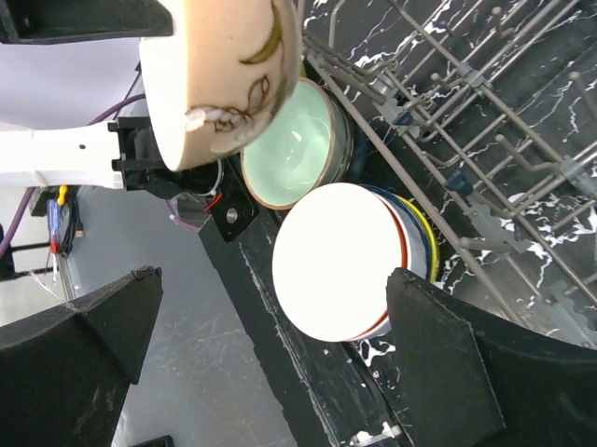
> What's the distance from my viewpoint to the point at [170, 372]?
From the viewpoint of this photo, the point at [170, 372] is 612 millimetres away.
> How far does the point at [147, 259] sit from the point at [168, 182]?
Taking depth into account, the point at [168, 182] and the point at [147, 259] are 247 millimetres apart.
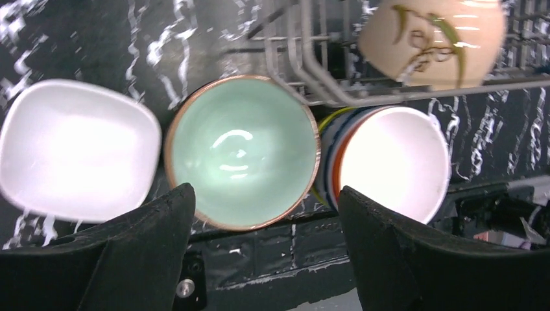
> What's the distance from my viewpoint to the point at [386, 243]?
From the viewpoint of this photo, the point at [386, 243] is 89 millimetres away.
> How far does the point at [78, 199] sit from the point at [242, 224]?
Taking depth into account, the point at [242, 224] and the point at [78, 199] are 137 millimetres apart.
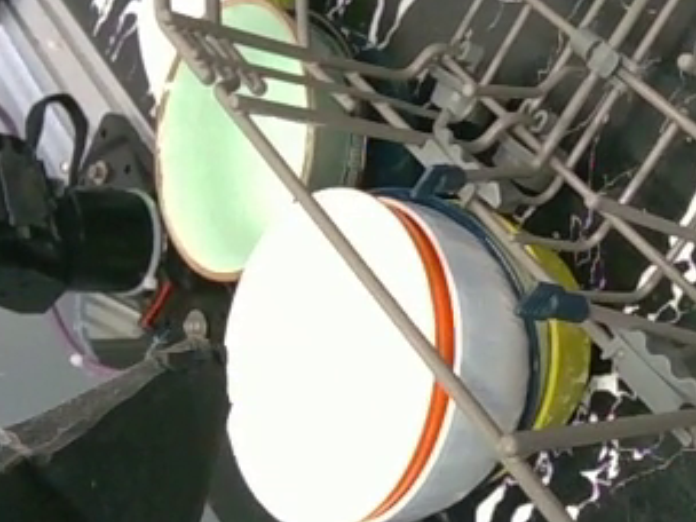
> What's the distance from my viewpoint to the point at [356, 504]?
From the viewpoint of this photo, the point at [356, 504] is 327 millimetres away.
> How far does the point at [74, 481] sit from the point at [417, 220]?
Taking depth into account, the point at [417, 220] and the point at [74, 481] are 232 millimetres apart.
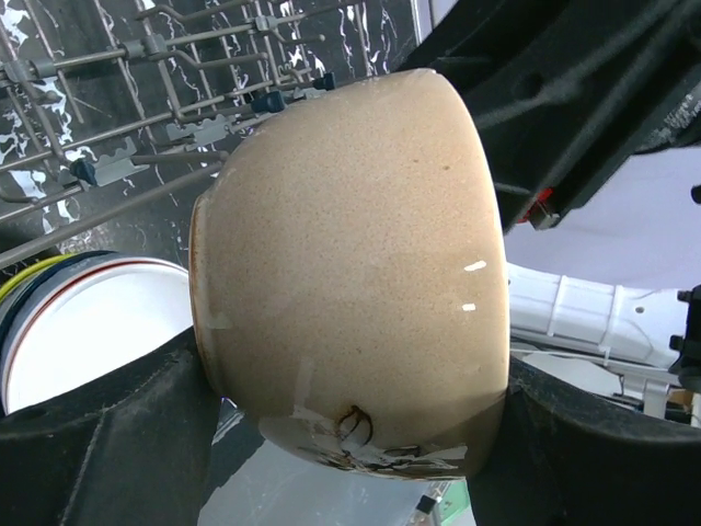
> What's the distance from my viewpoint to the point at [601, 274]?
From the viewpoint of this photo, the point at [601, 274] is 741 millimetres away.
> How far does the point at [115, 90] sit from the point at [205, 223]?
Taking depth into account, the point at [205, 223] and the point at [115, 90] are 289 millimetres apart.
